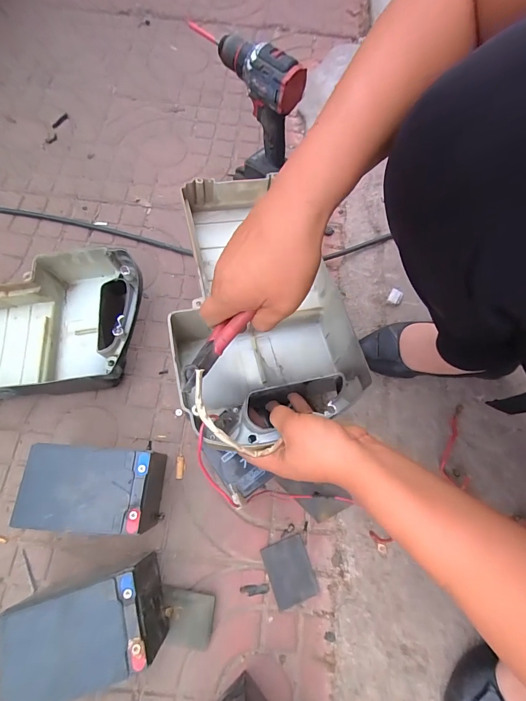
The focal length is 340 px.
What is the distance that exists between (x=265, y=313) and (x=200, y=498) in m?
0.357

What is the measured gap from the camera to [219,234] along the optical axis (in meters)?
0.523

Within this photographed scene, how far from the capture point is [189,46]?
84.1 cm

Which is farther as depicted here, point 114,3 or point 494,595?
point 114,3

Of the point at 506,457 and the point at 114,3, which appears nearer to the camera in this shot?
the point at 506,457

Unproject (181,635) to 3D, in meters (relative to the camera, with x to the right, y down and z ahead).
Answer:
(-0.106, 0.369, 0.445)

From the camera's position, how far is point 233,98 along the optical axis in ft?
2.620

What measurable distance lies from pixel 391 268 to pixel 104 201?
1.869ft

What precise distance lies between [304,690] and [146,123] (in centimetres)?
104.3

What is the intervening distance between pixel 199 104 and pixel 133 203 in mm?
318

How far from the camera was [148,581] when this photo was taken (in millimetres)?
424

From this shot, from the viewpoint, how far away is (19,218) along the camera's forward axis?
0.650m

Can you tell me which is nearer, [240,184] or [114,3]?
[240,184]

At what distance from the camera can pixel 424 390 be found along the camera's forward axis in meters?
0.538

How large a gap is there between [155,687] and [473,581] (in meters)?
0.438

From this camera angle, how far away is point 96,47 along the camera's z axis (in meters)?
0.822

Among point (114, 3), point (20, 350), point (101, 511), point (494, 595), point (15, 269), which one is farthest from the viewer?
point (114, 3)

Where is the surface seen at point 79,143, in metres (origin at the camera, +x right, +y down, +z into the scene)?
(-0.390, -0.440, 0.723)

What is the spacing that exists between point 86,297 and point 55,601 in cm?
43.5

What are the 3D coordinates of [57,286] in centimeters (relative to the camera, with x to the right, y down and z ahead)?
(-35.3, -11.0, 58.5)

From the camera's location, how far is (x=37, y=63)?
77.0 centimetres

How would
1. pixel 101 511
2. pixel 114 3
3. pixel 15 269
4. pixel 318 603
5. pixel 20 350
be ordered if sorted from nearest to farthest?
pixel 101 511, pixel 318 603, pixel 20 350, pixel 15 269, pixel 114 3

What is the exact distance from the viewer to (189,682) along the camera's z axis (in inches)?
17.10
